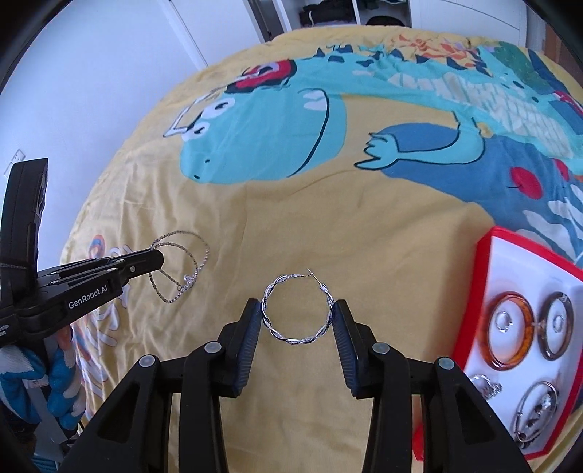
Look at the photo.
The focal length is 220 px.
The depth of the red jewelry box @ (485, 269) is 13.4 centimeters.
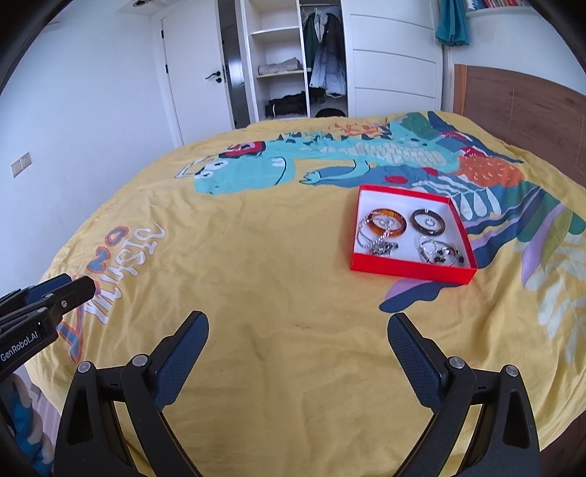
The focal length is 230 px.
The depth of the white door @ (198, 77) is 143.9 centimeters.
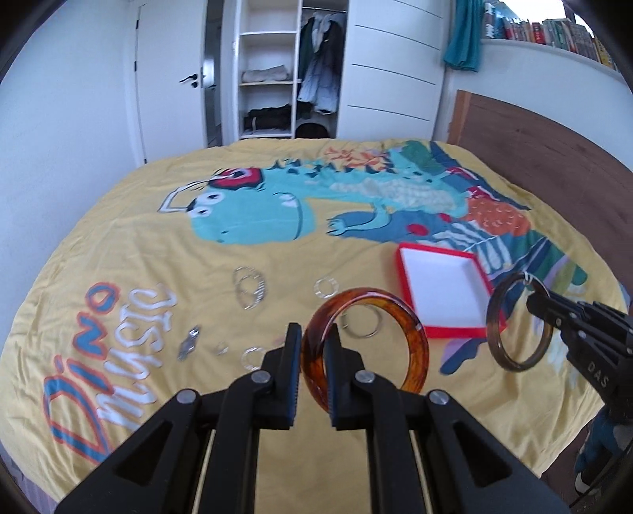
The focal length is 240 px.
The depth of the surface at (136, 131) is 154.3 centimeters.
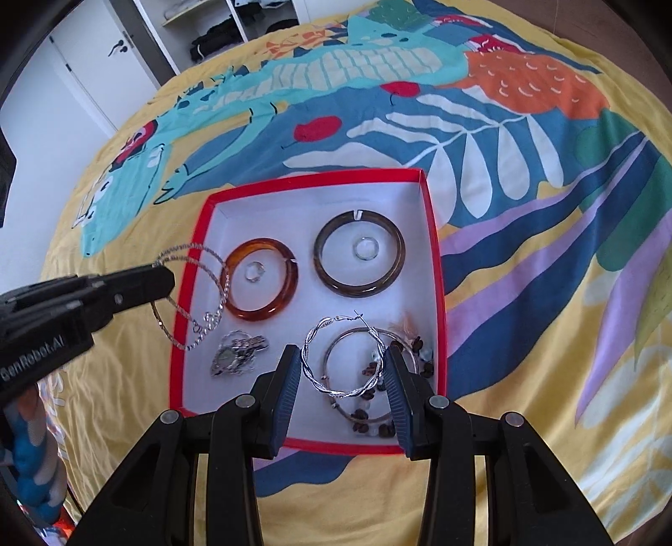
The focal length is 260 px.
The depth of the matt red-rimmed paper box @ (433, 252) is 17.1 centimeters.
